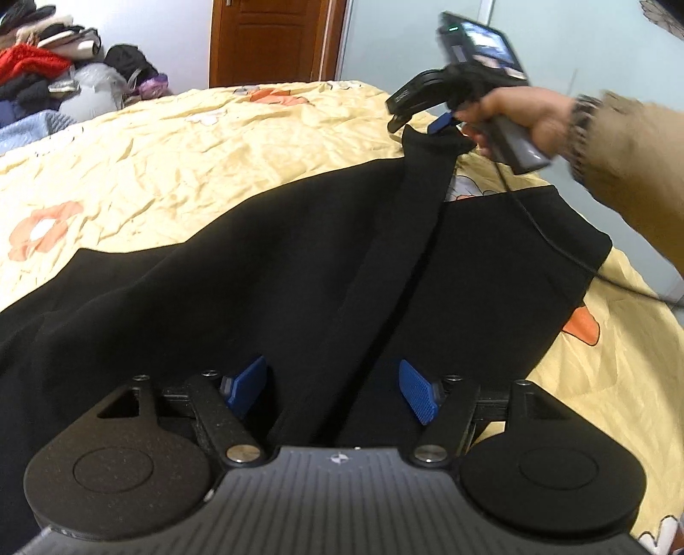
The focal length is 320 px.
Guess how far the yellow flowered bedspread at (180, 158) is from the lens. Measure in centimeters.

About 30.6 centimeters.

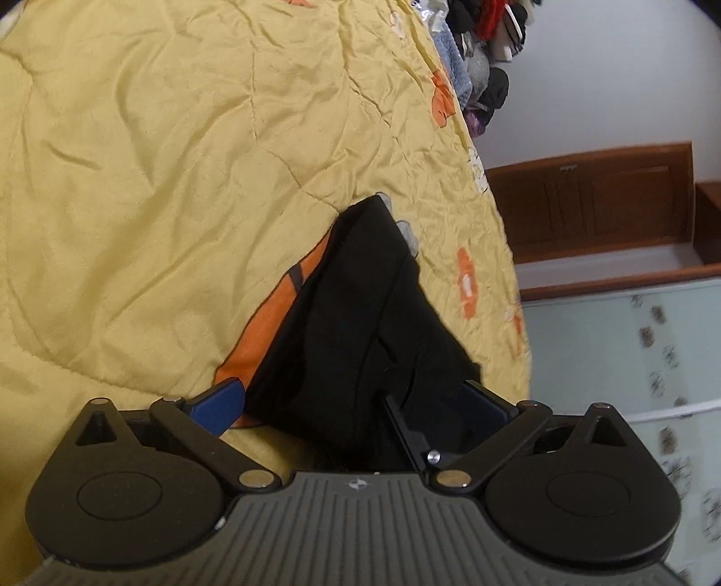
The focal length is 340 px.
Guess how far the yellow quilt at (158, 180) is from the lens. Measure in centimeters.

About 11.4 centimeters.

